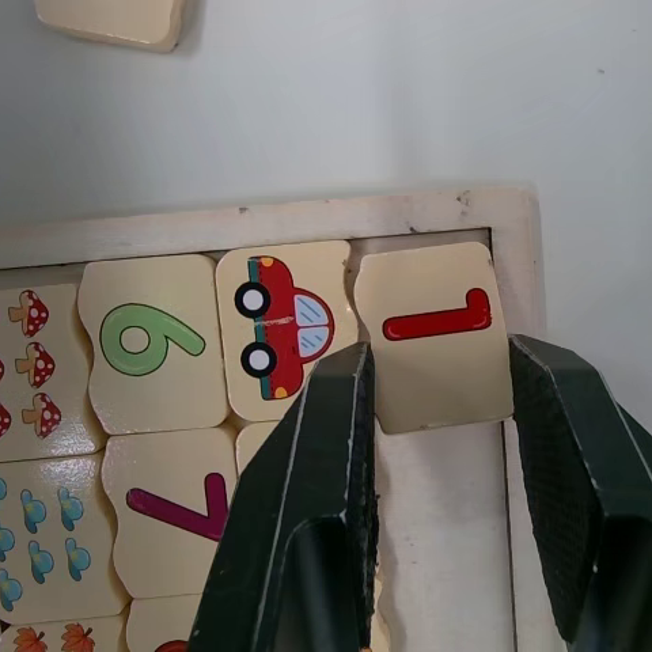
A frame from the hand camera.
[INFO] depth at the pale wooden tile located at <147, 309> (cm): 11.0
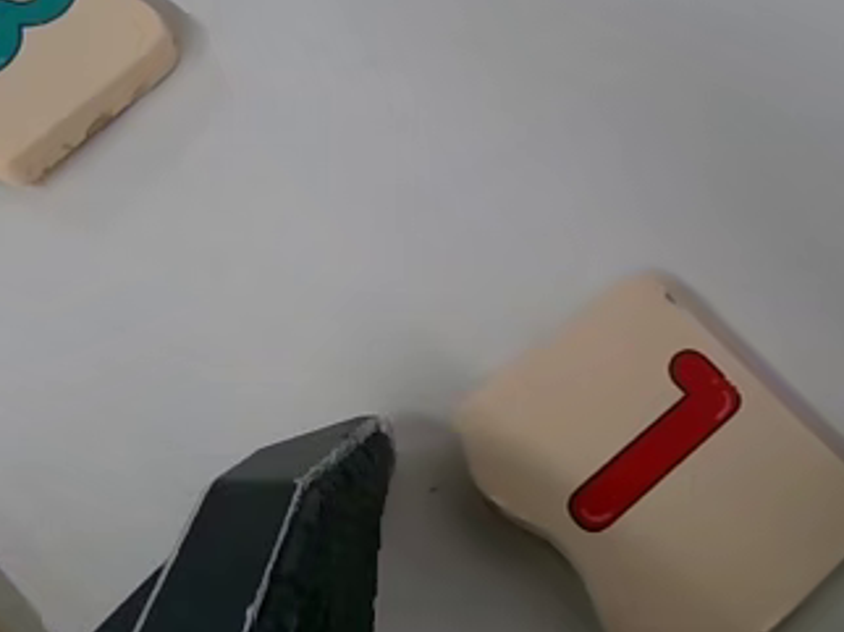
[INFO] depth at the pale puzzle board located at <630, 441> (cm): 10.2
